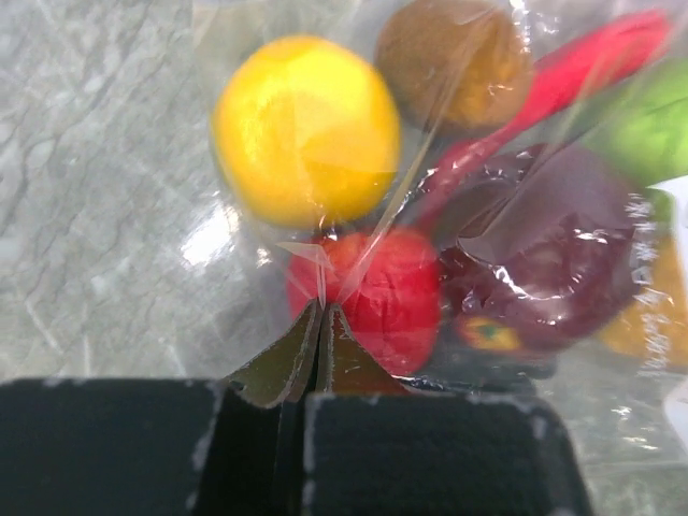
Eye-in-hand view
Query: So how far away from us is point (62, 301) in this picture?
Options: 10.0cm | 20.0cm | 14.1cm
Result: 20.0cm
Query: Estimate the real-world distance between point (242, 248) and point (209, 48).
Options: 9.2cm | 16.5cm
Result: 9.2cm
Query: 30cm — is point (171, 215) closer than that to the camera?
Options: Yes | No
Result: Yes
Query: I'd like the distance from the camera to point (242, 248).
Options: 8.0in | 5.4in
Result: 8.0in
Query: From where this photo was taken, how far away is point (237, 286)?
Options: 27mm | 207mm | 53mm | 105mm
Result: 207mm
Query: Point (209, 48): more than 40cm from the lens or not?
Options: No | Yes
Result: No
